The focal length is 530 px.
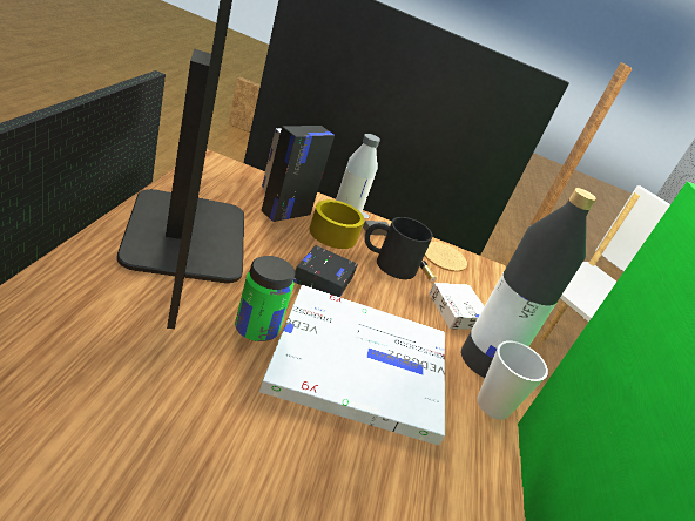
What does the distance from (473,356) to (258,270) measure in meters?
0.351

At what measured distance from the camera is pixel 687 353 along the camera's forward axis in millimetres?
782

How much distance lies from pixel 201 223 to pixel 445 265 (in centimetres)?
45.5

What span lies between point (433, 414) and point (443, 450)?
0.146 feet

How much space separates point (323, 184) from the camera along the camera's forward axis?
148.4cm

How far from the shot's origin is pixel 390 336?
2.572 ft

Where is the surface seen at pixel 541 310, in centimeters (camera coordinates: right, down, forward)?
(27.3, 7.0, 72.5)

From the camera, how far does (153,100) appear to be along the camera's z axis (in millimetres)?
1095

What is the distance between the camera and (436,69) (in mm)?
1270

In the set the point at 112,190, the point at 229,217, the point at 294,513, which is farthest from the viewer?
the point at 112,190

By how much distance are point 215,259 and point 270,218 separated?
0.186 m

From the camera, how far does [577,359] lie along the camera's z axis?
1.150m

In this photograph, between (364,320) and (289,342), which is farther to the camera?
(364,320)

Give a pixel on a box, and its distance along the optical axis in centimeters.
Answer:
(296,171), 95.1 centimeters

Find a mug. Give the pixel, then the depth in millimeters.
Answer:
[399,248], 927 millimeters

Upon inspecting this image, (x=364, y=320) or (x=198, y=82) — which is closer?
(x=198, y=82)

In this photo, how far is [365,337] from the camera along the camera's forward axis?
2.514 ft

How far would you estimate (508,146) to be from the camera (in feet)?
4.318

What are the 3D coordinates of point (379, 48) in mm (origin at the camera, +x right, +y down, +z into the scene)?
(78, -505, 1277)
